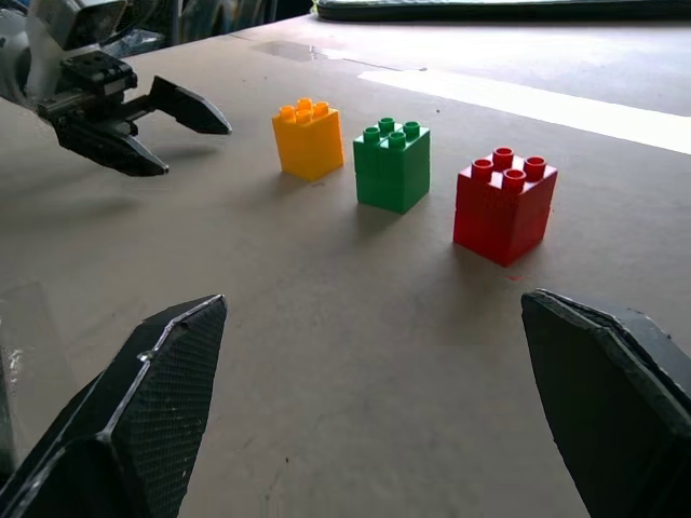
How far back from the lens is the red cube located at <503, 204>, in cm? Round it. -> 18 cm
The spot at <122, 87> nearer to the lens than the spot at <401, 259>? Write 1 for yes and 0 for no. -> 0
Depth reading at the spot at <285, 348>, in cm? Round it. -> 17 cm
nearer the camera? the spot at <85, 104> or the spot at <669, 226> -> the spot at <669, 226>
